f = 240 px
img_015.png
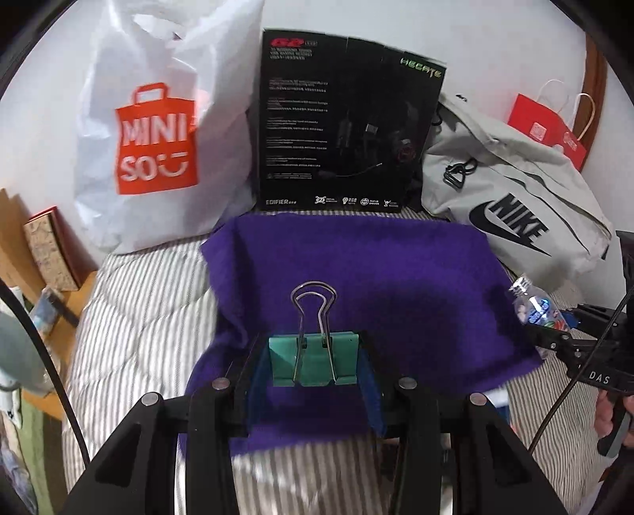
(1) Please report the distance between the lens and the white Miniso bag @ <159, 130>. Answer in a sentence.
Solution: The depth at the white Miniso bag @ <159, 130> is 14.3 centimetres.
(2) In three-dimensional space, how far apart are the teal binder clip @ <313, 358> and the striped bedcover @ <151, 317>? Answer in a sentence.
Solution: The distance from the teal binder clip @ <313, 358> to the striped bedcover @ <151, 317> is 18.8 centimetres.
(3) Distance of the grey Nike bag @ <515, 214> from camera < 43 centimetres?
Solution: Yes
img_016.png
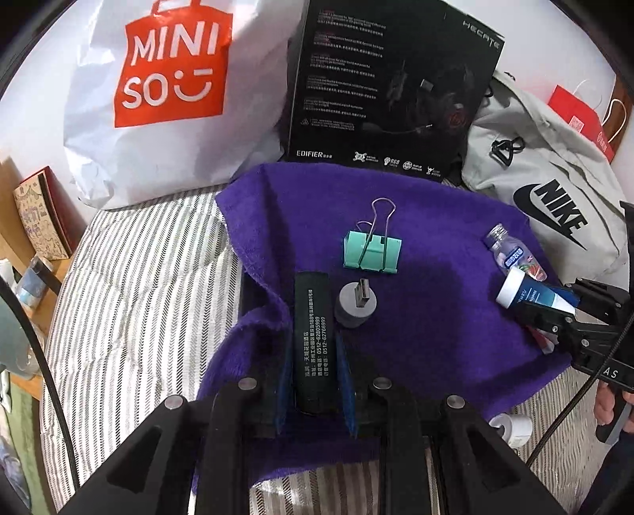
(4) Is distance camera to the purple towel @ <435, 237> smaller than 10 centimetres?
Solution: No
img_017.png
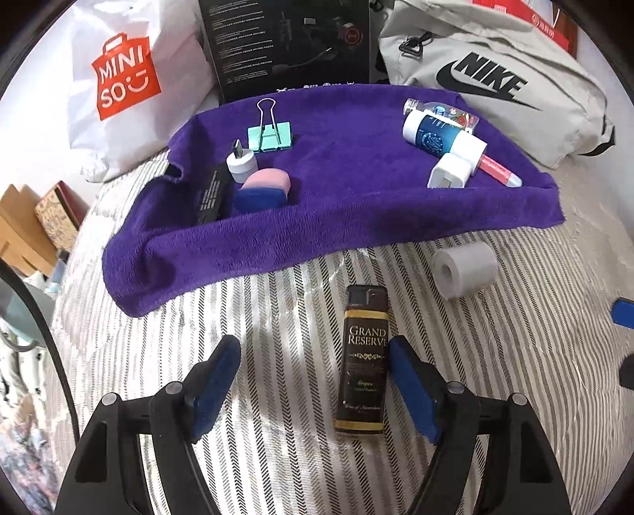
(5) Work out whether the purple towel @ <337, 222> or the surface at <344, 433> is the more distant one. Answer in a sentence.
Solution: Comparing the surface at <344, 433> and the purple towel @ <337, 222>, the more distant object is the purple towel @ <337, 222>.
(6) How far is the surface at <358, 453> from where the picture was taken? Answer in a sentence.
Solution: The estimated depth of the surface at <358, 453> from the camera is 9.3 centimetres.
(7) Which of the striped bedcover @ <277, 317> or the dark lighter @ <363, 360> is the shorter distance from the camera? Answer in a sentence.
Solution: Between the striped bedcover @ <277, 317> and the dark lighter @ <363, 360>, the one more in the foreground is the dark lighter.
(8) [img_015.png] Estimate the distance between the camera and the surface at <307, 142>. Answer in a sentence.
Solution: The surface at <307, 142> lies at roughly 24.5 centimetres from the camera.
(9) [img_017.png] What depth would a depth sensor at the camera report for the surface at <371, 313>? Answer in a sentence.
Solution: The distance from the camera to the surface at <371, 313> is 11.9 centimetres.
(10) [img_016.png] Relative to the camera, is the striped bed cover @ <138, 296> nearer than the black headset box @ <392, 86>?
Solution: Yes
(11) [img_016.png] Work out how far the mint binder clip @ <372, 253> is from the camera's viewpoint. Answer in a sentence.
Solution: The depth of the mint binder clip @ <372, 253> is 17.2 centimetres.
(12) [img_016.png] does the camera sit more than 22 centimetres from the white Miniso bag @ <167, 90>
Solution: No
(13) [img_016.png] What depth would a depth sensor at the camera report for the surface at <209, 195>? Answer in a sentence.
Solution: The surface at <209, 195> is at a depth of 21.0 centimetres.
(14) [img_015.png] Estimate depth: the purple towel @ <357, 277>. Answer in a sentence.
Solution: The image puts the purple towel @ <357, 277> at a depth of 24.9 centimetres.
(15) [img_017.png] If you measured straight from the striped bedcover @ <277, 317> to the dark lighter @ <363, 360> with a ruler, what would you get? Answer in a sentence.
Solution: distance from the striped bedcover @ <277, 317> to the dark lighter @ <363, 360> is roughly 5.2 centimetres
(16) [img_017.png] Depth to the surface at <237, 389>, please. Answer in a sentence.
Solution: The distance from the camera to the surface at <237, 389> is 11.4 centimetres.
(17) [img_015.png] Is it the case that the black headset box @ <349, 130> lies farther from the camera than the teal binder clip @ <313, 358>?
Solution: Yes
